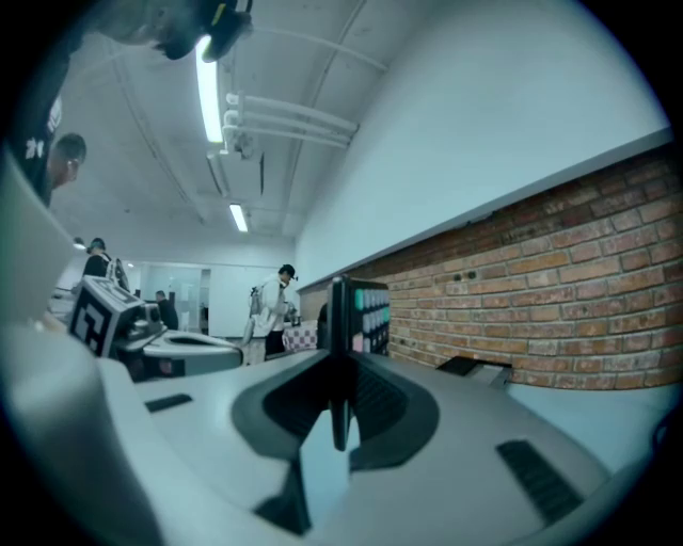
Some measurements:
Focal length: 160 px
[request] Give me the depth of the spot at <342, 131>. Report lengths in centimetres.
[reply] ~134.3 centimetres
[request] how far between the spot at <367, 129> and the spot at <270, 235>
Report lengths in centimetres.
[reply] ~396.3 centimetres
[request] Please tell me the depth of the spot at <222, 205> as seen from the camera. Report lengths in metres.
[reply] ~3.135 metres
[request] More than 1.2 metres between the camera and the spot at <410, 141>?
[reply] no
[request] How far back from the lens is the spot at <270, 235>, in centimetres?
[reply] ~432.8 centimetres
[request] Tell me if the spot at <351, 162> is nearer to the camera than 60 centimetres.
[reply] no
